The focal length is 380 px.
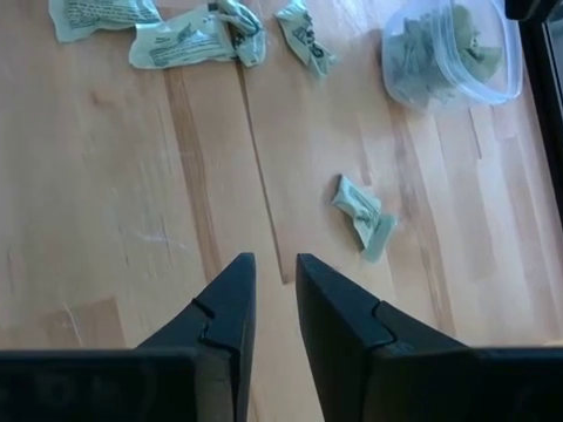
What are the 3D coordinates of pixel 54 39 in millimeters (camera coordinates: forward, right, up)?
(158, -99, 75)

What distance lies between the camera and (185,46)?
0.190 m

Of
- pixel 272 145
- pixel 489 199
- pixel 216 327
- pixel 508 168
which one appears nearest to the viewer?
pixel 216 327

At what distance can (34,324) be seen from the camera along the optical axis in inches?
5.56

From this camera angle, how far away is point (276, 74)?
0.226 metres

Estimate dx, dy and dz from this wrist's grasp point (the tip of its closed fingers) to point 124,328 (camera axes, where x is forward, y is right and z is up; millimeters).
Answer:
(51, -69, -33)

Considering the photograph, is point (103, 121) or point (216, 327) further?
point (103, 121)

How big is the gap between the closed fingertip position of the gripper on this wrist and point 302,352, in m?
0.120

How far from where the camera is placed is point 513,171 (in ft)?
1.239

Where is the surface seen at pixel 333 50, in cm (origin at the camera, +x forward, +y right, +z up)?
(25.7, 3.4, 10.6)

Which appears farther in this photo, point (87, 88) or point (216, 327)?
point (87, 88)

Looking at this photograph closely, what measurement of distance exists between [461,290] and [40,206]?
29.1cm

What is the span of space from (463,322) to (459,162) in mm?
127

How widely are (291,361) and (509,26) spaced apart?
10.58 inches

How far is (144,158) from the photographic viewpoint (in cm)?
17.5

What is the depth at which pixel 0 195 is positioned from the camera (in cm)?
13.9

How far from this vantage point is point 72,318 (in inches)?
5.87

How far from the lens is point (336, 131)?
249 millimetres

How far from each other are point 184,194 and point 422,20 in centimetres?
20.9

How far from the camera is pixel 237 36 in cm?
20.6

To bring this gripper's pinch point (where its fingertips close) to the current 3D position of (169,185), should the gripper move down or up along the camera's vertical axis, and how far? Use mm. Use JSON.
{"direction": "up", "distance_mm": 31}

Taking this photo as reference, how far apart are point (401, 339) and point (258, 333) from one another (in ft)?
0.479

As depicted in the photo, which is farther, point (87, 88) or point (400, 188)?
point (400, 188)

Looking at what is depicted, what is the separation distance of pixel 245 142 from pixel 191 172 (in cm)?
3.7

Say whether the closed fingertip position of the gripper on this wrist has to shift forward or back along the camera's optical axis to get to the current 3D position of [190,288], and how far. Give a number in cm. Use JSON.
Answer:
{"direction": "forward", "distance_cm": 7.1}

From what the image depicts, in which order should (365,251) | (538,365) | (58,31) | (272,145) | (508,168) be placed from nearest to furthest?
(538,365) < (58,31) < (272,145) < (365,251) < (508,168)

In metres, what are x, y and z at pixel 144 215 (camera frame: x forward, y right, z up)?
(0.172, -0.063, -0.002)
